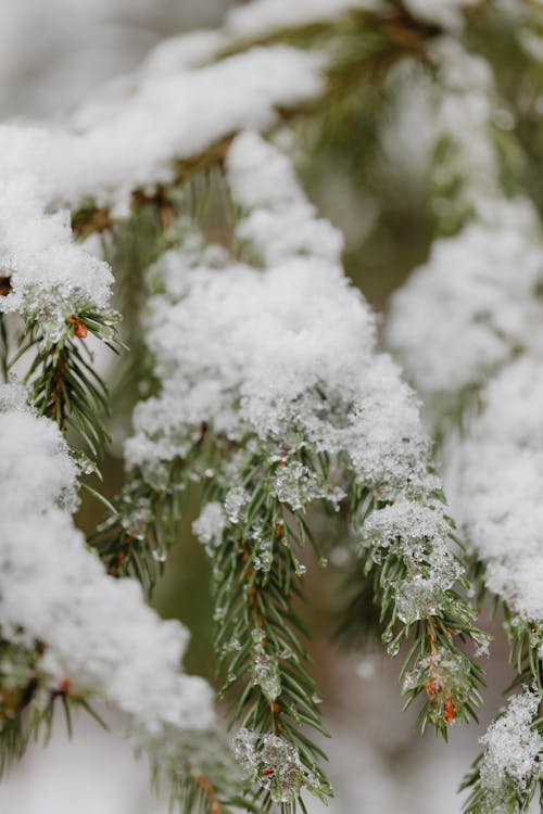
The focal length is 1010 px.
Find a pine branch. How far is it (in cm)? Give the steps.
Pixel: (421, 631)
Endpoints: (358, 487), (465, 722)
Span in pixels = sqrt((465 - 358)^2 + (722 - 487)^2) = 258 px
Physical span ≈ 7.0 cm
Depth = focal length * physical span / span in pixels = 1010 * 7.0 / 258 = 27.4 cm
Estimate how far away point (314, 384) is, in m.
0.31
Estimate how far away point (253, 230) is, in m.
0.36
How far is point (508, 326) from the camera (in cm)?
38.9
